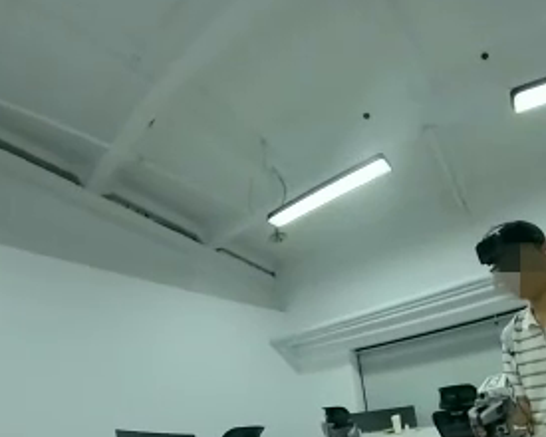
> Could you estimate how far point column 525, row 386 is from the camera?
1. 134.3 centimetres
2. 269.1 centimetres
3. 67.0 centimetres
3
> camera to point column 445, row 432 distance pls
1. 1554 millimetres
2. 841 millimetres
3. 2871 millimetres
1
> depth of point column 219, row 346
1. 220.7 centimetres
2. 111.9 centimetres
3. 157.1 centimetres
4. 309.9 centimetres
4
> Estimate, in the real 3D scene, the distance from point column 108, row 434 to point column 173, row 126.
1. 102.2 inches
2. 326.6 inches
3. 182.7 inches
1
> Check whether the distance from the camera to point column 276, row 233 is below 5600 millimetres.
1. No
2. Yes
2
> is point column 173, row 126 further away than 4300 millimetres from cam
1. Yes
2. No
2
